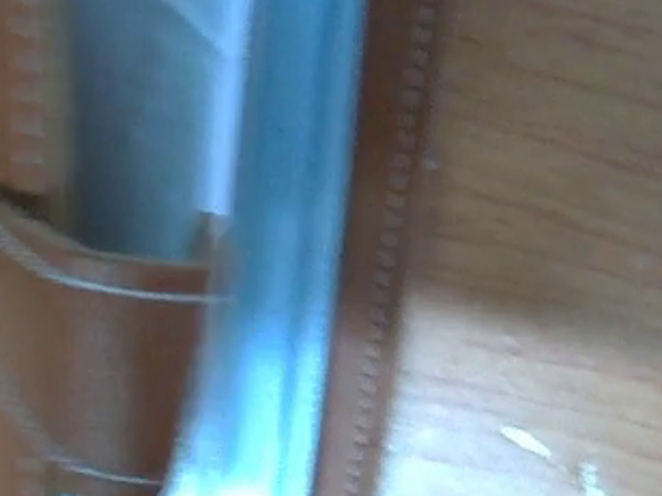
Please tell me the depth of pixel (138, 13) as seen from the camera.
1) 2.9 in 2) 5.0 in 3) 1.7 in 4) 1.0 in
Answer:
2
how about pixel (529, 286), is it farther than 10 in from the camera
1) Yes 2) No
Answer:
2
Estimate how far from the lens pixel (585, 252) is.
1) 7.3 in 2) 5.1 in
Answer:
2
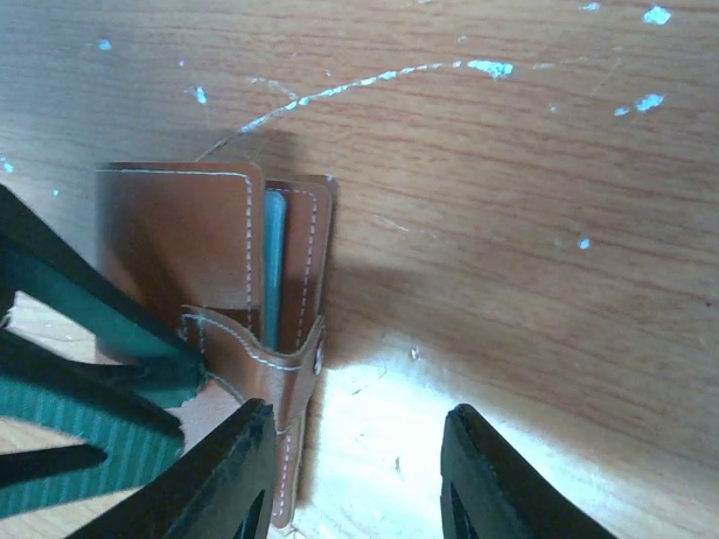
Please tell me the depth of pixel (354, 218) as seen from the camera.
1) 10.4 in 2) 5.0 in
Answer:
2
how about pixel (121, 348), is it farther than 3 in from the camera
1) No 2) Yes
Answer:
2
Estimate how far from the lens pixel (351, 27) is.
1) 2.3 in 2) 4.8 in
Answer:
2
